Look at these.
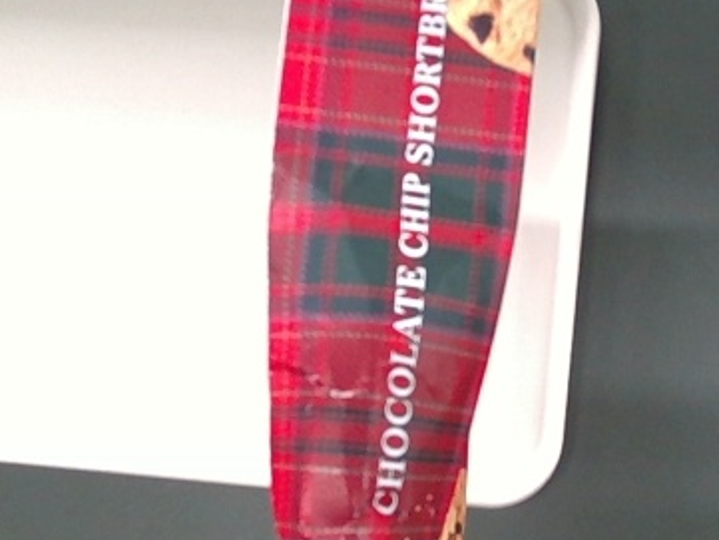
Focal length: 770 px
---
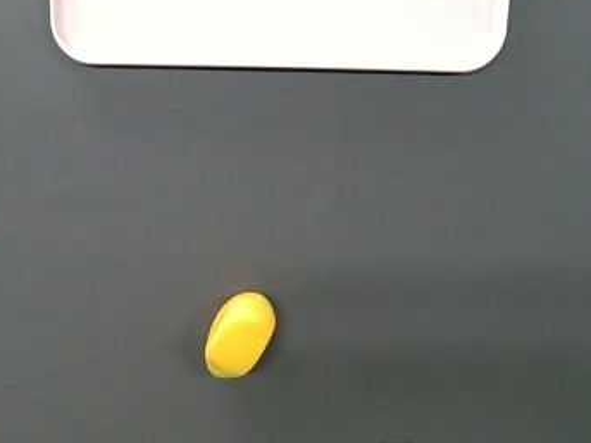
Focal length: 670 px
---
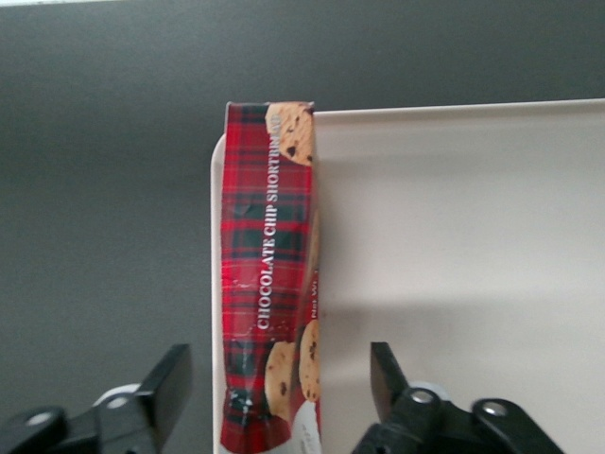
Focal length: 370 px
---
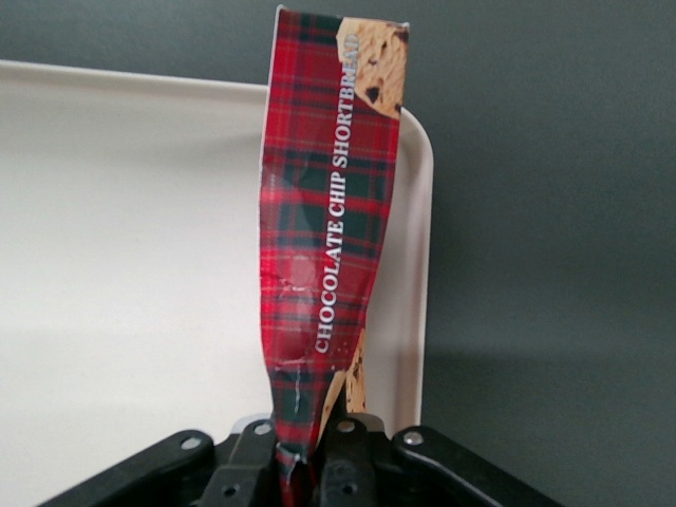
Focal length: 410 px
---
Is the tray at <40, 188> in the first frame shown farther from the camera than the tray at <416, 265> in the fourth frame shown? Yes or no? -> Yes
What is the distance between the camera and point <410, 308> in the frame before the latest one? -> Approx. 0.227 m
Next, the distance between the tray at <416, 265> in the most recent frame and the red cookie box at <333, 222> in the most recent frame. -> Approx. 0.113 m
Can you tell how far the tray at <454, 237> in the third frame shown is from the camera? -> Approx. 0.234 m
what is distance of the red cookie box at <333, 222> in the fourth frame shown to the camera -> Approx. 0.110 m
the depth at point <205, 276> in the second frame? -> Approx. 0.603 m
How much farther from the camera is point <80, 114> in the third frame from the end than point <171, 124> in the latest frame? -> 0.353 m
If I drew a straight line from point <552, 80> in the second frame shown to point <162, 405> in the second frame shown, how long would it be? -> Approx. 0.454 m
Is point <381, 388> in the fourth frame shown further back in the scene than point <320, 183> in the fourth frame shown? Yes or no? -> Yes
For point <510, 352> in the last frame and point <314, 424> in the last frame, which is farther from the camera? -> Point <510, 352> in the last frame
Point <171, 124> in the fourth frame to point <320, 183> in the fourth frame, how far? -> Approx. 0.143 m
